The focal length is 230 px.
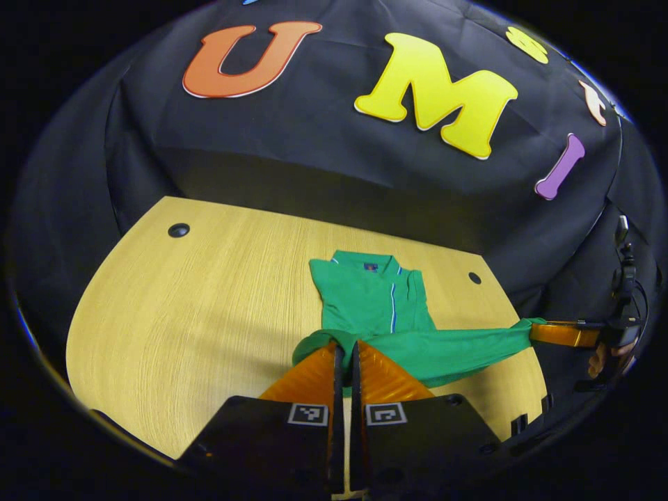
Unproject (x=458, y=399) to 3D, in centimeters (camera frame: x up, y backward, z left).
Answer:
(-7.0, -6.2, -5.0)

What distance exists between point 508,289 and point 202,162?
3.633 feet

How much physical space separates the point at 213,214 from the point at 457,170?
62.1 centimetres

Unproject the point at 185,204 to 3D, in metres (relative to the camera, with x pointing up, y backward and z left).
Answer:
(0.143, -0.504, 0.410)

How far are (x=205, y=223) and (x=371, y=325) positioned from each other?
0.455 meters

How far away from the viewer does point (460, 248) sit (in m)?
0.656

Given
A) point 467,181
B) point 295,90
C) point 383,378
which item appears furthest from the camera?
point 467,181

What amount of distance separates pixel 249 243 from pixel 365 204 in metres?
0.296

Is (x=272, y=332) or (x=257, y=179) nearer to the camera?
(x=272, y=332)

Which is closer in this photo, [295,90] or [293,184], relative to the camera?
[295,90]

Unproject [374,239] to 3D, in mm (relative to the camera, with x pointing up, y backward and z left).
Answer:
(36, -593, -110)

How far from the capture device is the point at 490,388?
28.6 cm

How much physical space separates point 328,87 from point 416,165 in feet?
0.913

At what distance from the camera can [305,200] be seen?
532 millimetres

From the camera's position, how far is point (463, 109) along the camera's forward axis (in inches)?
12.95

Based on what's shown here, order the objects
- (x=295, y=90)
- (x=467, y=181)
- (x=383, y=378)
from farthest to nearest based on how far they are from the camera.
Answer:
(x=467, y=181), (x=295, y=90), (x=383, y=378)

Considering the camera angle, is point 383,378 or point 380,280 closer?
point 383,378

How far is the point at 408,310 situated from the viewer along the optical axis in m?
0.417

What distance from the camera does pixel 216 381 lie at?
23.5 cm

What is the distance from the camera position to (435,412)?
0.057 meters

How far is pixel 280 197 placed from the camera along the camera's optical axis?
0.526 metres

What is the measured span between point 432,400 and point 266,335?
308 mm

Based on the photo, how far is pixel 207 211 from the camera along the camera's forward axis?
51.1 centimetres
